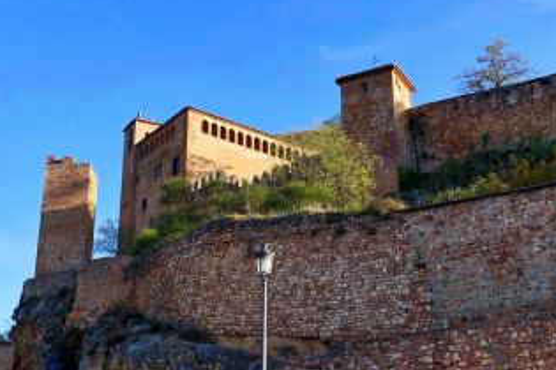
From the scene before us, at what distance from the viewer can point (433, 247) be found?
70.3 ft

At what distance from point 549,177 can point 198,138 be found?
63.7ft

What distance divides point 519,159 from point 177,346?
1569 centimetres

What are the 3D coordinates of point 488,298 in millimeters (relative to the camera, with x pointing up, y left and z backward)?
(-3265, -5947, -20149)

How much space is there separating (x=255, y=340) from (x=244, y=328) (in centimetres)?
60

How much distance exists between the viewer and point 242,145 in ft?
134

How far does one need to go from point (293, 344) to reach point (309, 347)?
0.53 m

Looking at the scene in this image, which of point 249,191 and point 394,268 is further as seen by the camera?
point 249,191

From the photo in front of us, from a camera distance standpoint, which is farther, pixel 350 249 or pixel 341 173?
pixel 341 173

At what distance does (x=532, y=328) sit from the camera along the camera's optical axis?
14.0 meters

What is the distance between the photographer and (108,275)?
31.2 metres

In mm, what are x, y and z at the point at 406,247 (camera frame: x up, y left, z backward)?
(-1958, -3953, -21744)

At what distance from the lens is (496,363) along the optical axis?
546 inches

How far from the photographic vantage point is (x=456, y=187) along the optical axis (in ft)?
97.2

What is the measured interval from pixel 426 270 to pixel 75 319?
61.1 feet

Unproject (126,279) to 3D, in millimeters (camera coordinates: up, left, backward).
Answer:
(-4148, 6672, -29724)

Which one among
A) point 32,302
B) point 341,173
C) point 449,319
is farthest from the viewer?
point 32,302

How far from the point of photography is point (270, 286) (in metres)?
23.0

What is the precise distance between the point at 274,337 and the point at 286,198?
9.11 m

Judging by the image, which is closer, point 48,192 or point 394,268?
point 394,268

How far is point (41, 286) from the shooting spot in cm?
3860

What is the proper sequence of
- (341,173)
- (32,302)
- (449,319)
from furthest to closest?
(32,302), (341,173), (449,319)

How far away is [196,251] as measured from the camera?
25.3 meters
